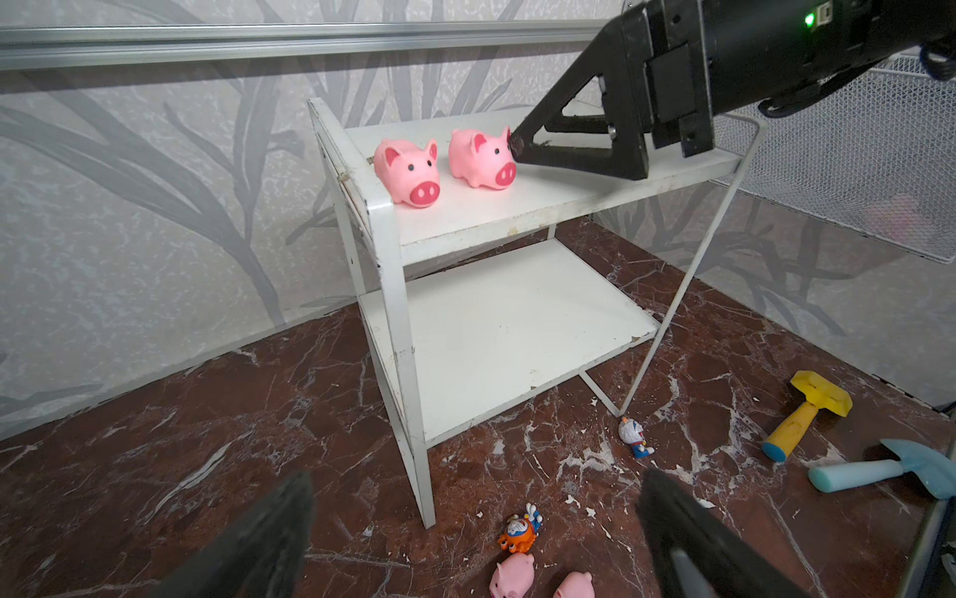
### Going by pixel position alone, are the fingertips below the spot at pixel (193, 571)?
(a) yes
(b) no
b

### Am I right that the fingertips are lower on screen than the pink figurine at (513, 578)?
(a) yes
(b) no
b

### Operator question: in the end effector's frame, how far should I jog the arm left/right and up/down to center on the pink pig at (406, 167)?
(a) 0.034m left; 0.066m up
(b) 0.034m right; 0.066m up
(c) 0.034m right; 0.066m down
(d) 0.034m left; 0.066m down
a

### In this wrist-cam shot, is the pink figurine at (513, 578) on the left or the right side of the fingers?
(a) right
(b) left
a

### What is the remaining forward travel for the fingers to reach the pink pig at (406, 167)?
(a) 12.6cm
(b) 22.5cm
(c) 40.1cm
a

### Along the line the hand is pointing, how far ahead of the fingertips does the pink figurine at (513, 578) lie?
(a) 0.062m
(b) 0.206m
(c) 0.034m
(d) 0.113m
d

